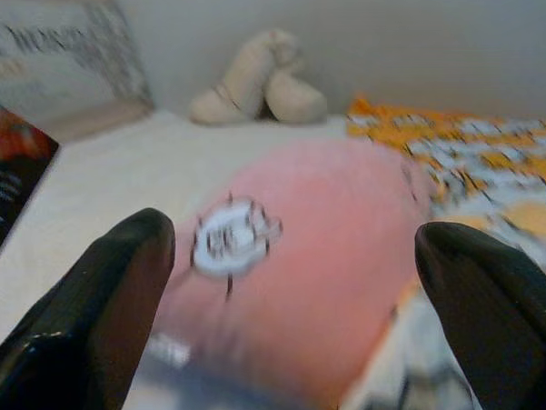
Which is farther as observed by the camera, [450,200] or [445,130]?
[445,130]

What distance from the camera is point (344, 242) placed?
0.935ft

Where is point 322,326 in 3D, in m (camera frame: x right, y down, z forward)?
(0.031, 0.078, 0.238)

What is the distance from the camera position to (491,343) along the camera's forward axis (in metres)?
0.073

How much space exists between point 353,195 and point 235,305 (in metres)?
0.152

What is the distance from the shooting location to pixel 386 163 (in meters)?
0.428

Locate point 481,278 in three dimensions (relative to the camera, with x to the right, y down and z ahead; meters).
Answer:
(0.042, 0.015, 0.075)

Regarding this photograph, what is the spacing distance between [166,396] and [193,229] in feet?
0.444

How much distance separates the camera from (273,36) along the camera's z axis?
1.194 metres

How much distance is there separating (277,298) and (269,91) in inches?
42.55

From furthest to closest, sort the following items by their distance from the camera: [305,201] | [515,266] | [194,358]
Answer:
[305,201] > [194,358] > [515,266]

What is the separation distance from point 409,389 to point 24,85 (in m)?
1.160

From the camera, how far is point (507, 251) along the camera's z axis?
76 mm

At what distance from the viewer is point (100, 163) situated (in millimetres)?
864

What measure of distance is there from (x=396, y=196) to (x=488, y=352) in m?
0.300

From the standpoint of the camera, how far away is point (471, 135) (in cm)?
98.3

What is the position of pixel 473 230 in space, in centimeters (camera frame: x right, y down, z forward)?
(4.9, 0.6, 9.0)

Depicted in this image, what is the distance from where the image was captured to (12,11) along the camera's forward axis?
97.6cm

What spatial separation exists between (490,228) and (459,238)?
38.7 cm

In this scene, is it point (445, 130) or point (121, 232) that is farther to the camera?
point (445, 130)

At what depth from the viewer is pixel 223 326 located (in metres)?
0.250

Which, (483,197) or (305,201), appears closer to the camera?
(305,201)

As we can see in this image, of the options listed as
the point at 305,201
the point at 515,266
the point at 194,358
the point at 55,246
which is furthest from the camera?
the point at 55,246
